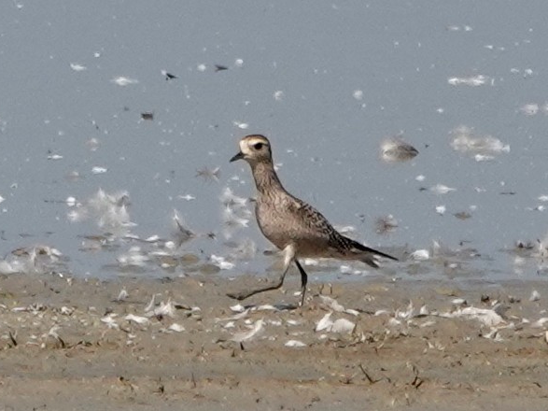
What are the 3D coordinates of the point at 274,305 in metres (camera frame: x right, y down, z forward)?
(0.00, 0.63, 12.73)

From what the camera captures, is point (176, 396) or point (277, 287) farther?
point (277, 287)

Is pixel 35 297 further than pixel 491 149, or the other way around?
pixel 491 149

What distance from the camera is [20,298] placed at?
12.8 m

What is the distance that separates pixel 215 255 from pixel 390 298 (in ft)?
5.73

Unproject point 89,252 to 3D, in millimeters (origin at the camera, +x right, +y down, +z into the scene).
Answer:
(-1309, 334, 14413)

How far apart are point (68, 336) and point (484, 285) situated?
350 cm

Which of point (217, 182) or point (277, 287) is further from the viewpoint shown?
point (217, 182)

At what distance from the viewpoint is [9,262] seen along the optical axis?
45.5 feet

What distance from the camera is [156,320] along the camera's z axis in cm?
1193

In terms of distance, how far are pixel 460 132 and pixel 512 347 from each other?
22.6ft

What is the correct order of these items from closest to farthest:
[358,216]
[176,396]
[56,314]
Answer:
1. [176,396]
2. [56,314]
3. [358,216]

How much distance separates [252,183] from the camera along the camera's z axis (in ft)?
54.2

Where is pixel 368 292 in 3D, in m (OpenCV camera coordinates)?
(0.61, 0.57, 13.22)

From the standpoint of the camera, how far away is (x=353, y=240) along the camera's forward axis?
529 inches

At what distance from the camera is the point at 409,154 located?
17345 millimetres

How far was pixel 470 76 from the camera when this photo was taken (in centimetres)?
2064

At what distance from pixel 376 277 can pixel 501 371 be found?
3179 millimetres

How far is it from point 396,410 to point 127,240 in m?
5.22

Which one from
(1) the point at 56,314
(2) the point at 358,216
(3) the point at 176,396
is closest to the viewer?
(3) the point at 176,396

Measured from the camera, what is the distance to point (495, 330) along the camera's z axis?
11853 mm

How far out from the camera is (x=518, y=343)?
11.5 m

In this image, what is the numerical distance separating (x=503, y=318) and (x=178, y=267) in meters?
2.68
